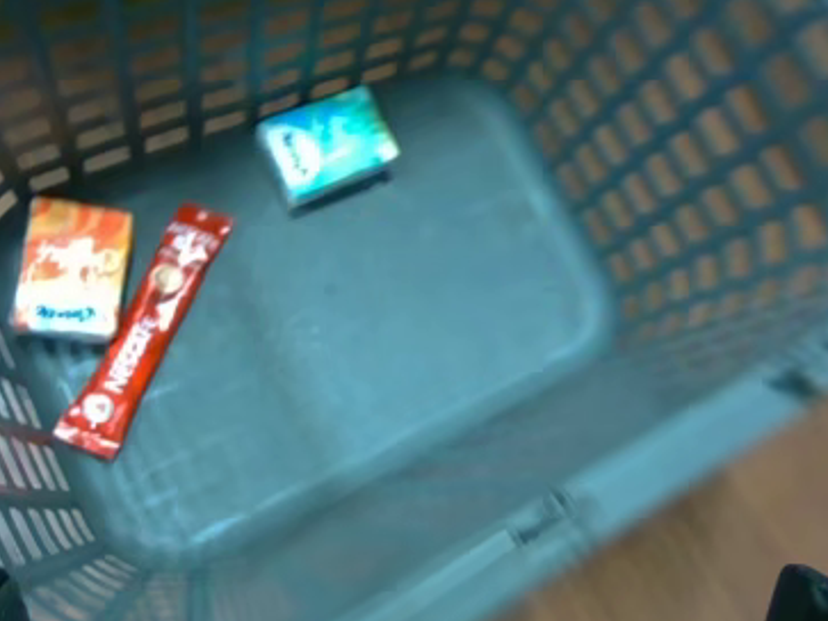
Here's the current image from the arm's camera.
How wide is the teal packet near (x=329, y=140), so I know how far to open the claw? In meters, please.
0.076 m
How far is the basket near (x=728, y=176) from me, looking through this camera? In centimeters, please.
38.7 cm
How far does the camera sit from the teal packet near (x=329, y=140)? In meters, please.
0.453 m
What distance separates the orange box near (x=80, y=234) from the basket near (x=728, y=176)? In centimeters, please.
34.8 cm
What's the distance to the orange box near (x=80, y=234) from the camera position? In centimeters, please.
40.3 cm
